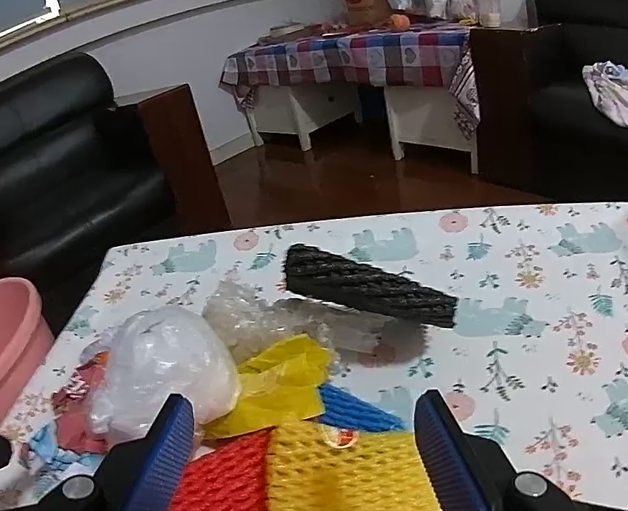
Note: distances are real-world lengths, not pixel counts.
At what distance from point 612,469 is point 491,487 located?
0.514 ft

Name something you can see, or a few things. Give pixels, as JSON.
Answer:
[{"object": "black foam net", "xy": [367, 290]}, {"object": "yellow foam net", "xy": [345, 482]}, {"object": "clear plastic bag", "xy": [165, 367]}, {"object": "red foam net", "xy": [216, 505]}]

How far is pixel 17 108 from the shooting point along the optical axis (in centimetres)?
129.4

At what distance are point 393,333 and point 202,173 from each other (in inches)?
45.98

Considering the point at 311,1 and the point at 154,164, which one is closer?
the point at 154,164

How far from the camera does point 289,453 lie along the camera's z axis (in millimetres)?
178

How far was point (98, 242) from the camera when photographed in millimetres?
1125

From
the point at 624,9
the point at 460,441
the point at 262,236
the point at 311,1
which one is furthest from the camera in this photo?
the point at 311,1

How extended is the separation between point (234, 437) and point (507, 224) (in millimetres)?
270

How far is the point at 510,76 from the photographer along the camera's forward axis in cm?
117.2

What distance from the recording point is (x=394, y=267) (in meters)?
0.339

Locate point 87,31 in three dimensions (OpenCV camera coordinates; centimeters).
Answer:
(-94.1, -96.0, 150.8)

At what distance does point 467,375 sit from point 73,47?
190.6 cm

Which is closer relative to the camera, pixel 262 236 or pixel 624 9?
pixel 262 236

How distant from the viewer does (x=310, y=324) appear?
0.786 feet

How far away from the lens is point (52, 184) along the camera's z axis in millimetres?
1357

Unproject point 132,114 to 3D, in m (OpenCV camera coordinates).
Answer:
(-0.531, -0.423, 1.177)

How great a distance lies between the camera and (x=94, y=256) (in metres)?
1.126
